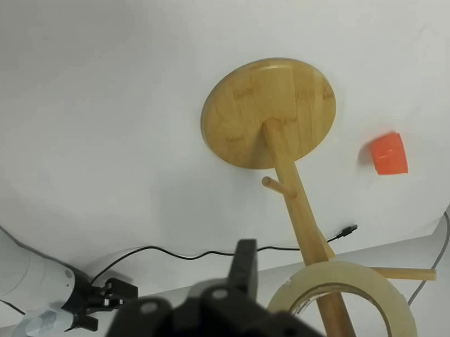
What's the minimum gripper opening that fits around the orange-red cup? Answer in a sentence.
The real width of the orange-red cup is roughly 4.6 centimetres.
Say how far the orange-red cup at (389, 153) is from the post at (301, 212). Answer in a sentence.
Going straight from the orange-red cup to the post covers 21.8 centimetres.
